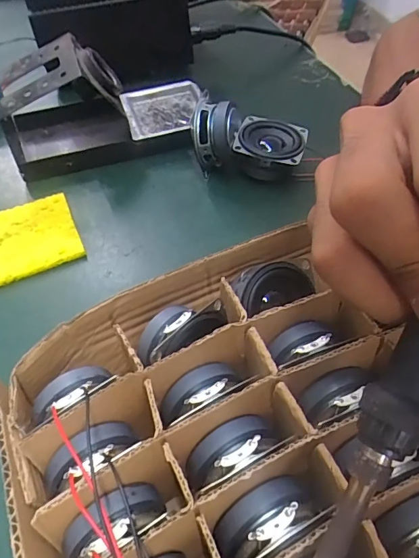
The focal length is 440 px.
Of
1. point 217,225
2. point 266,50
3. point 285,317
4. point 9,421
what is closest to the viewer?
point 9,421

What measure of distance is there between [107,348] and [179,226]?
118 millimetres

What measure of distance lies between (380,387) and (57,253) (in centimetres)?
23.1

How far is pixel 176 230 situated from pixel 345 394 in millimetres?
173

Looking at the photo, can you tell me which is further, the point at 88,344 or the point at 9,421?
the point at 88,344

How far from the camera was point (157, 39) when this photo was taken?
0.417 m

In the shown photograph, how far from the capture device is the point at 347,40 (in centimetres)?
175.3

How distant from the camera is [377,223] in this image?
0.128m

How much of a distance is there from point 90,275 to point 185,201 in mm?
93

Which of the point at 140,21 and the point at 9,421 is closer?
the point at 9,421

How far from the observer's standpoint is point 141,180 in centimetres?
35.2

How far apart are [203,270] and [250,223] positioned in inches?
3.69

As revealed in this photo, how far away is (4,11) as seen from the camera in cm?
55.6

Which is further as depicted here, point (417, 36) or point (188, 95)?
point (188, 95)

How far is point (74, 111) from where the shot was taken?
0.384 metres

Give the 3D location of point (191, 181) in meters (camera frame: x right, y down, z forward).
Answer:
(-0.014, -0.078, 0.350)

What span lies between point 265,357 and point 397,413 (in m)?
0.069

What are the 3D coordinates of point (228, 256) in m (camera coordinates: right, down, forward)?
(0.011, -0.013, 0.248)

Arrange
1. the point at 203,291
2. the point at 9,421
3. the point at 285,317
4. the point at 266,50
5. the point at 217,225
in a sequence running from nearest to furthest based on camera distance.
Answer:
the point at 9,421, the point at 285,317, the point at 203,291, the point at 217,225, the point at 266,50

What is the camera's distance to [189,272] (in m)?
0.241

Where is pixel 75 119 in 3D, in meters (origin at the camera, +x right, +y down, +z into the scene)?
(-0.119, -0.141, 0.388)

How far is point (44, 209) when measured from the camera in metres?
0.328

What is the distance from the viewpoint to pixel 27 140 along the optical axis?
388 mm
